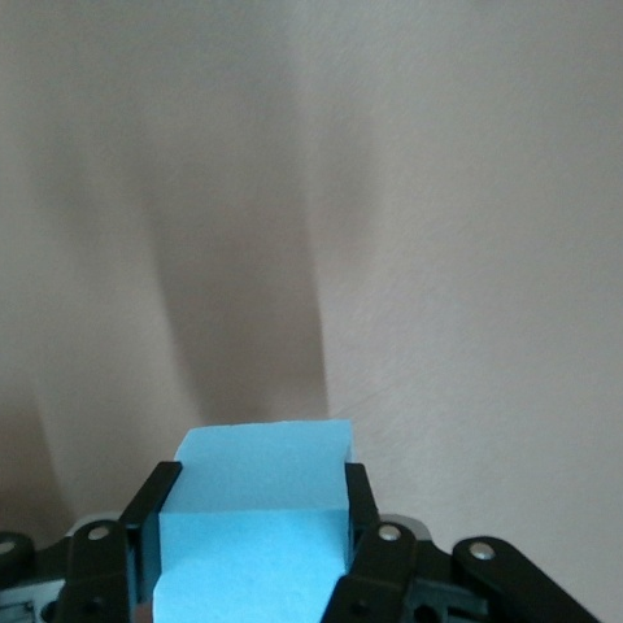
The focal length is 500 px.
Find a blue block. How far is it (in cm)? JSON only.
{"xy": [253, 518], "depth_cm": 12.9}
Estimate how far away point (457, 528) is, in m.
0.260
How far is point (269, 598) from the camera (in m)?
0.132
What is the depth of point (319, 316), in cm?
23.1
